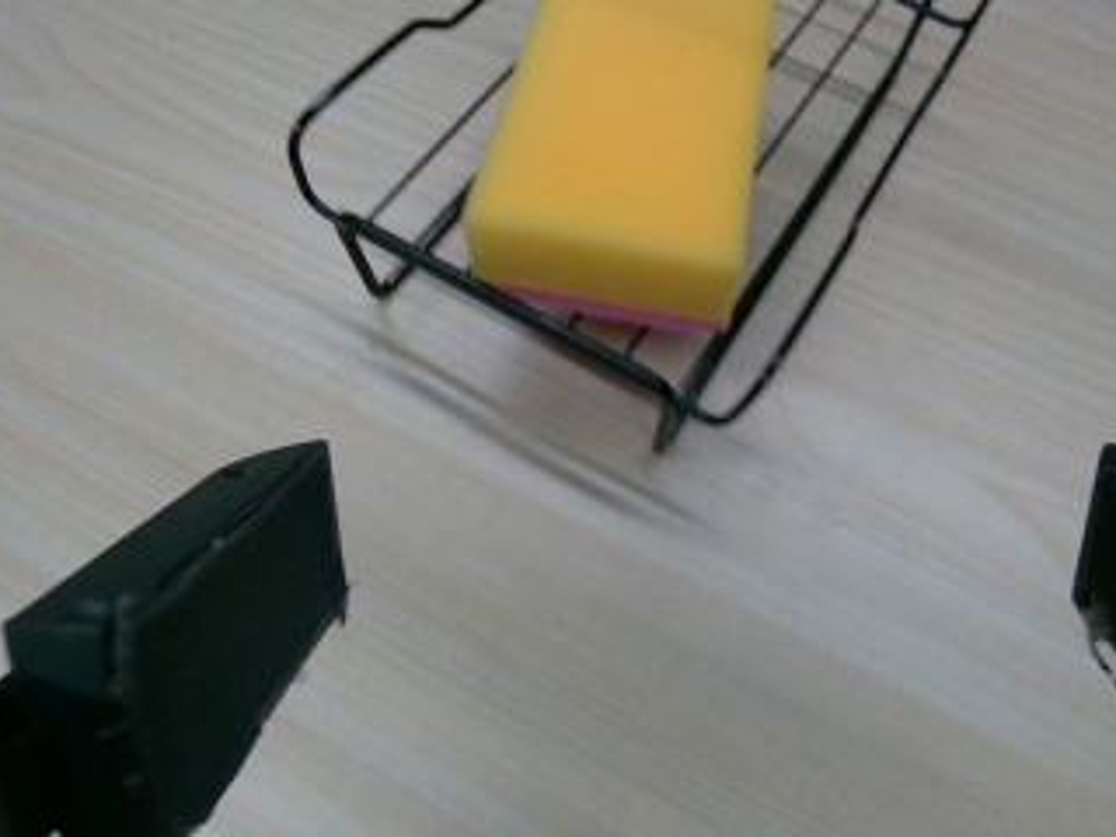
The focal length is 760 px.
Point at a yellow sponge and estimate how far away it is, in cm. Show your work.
Pixel: (608, 200)
Edges: (492, 136), (752, 168)
Size in pixels = √((752 − 492)² + (168 − 136)²) = 262 px
True size ≈ 6.8 cm
Distance = focal length × true size ÷ size in pixels = 760 × 6.8 ÷ 262 = 19.7 cm
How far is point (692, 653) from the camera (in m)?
0.207
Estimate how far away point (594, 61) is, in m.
0.210
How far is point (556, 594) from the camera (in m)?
0.212
